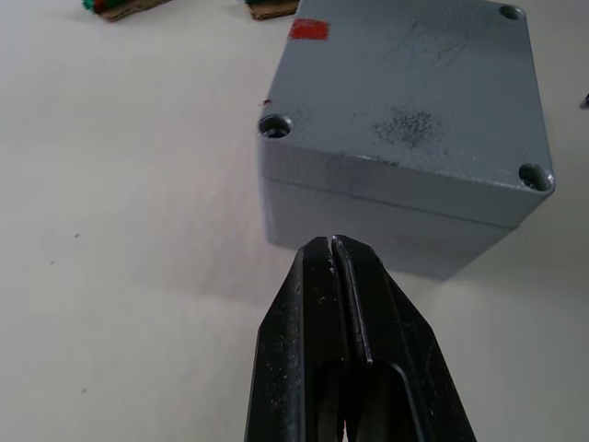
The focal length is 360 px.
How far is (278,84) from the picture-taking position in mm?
97

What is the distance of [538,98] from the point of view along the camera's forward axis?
99mm

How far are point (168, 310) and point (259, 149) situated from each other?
0.221ft

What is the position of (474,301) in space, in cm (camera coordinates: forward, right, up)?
(12.9, 6.4, -2.9)

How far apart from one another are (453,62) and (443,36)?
1.2cm

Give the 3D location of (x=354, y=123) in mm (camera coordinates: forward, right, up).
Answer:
(90, 15, 24)

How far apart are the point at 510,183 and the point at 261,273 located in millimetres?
83

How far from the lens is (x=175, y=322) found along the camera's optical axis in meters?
0.12

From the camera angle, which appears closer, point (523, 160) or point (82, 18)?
point (523, 160)

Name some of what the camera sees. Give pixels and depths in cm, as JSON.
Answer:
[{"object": "lid", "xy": [414, 92], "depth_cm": 9.7}]

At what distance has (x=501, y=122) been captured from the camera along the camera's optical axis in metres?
0.09

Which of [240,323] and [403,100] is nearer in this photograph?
[403,100]

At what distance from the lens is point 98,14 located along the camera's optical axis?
0.627 ft

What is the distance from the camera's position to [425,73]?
102 mm

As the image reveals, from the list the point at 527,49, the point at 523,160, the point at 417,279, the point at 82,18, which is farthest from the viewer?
the point at 82,18

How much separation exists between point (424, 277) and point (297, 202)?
2.37 inches

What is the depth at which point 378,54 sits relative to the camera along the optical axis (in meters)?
0.10

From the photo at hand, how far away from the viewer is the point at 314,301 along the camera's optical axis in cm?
6.7
